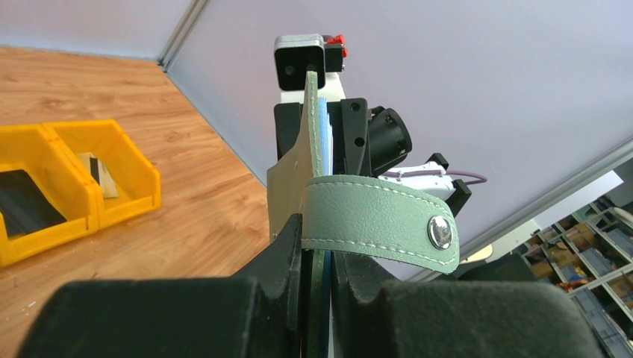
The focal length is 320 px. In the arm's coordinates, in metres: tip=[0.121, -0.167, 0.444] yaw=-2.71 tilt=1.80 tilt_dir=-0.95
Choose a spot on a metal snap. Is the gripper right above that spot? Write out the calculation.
Metal snap: pixel (441, 231)
Where the gripper would land: below the image
Error right in the image ≈ 0.010 m
Error up in the image ≈ -0.039 m (as if seen from straight overhead; perspective puts the point's pixel above the landing spot)
Image right, in the arm's axes = (cos(yaw), sin(yaw)) = (cos(-2.71), sin(-2.71)) = (-0.908, -0.418)
Image up, in the arm's axes = (-sin(yaw), cos(yaw)) = (0.418, -0.908)
Move = error right × image right + error up × image up = 0.010 × (-0.908, -0.418) + (-0.039) × (0.418, -0.908) = (-0.025, 0.031) m
Target = tip + move = (0.121, -0.167) + (-0.025, 0.031) = (0.096, -0.136) m
Distance to move = √((-0.025)² + 0.031²) = 0.040 m
Lined up (within 0.02 m)? 0.040 ≥ 0.02, so no
